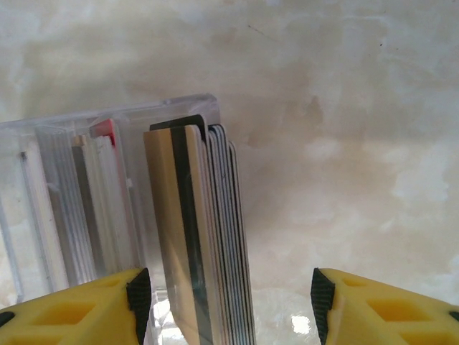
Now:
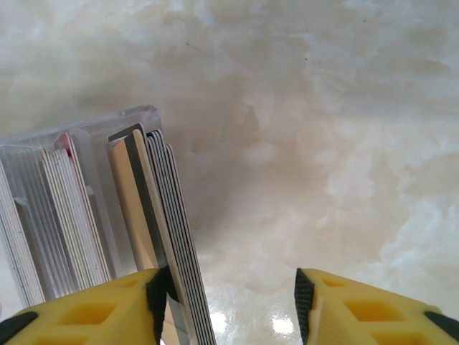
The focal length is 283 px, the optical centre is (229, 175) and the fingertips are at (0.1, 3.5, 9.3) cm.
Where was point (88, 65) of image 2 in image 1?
[140, 47]
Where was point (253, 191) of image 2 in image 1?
[311, 190]
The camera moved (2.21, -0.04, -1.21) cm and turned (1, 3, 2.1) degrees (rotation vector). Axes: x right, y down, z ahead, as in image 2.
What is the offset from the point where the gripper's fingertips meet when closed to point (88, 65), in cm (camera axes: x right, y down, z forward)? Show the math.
Match in image 1: (140, 47)
Lens distortion: small
Without the rotation = (140, 47) rotated by (-1, -3, -2.1) degrees = (120, 54)
Parallax in x = 120 - 88 = 32 px
Pixels from centre = 120 - 229 = -109 px
Depth = (focal length · move right - pixels from centre · move ahead) / parallax = (283 · 2.21 - (-109) · (-1.21)) / 32 = (625.43 - 131.89) / 32 = 493.54 / 32 = 15.4 cm
Right of the camera = (x - centre x) · depth / focal length = (88 - 229) · 15.4 / 283 = -7.7 cm
Down from the camera = (y - centre y) · depth / focal length = (65 - 175) · 15.4 / 283 = -6.0 cm
From the fingertips = (right, down, depth) - fingertips = (-7.7, -6.0, 15.4) - (0.1, 3.5, 9.3) = (-7.8, -9.5, 6.1) cm
Would closing now pinch that exact spot? no
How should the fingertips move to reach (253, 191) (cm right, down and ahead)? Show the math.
Match in image 1: (311, 190)
Lens distortion: small
Without the rotation = (311, 190) rotated by (-1, -3, -2.1) degrees = (296, 192)
Parallax in x = 296 - 253 = 43 px
Pixels from centre = 296 - 229 = 67 px
Depth = (focal length · move right - pixels from centre · move ahead) / parallax = (283 · 2.21 - 67 · (-1.21)) / 43 = (625.43 - (-81.07)) / 43 = 706.5 / 43 = 16.4 cm
Right of the camera = (x - centre x) · depth / focal length = (253 - 229) · 16.4 / 283 = 1.4 cm
Down from the camera = (y - centre y) · depth / focal length = (191 - 175) · 16.4 / 283 = 0.9 cm
From the fingertips = (right, down, depth) - fingertips = (1.4, 0.9, 16.4) - (0.1, 3.5, 9.3) = (1.3, -2.6, 7.1) cm
Would closing now pinch that exact spot? no
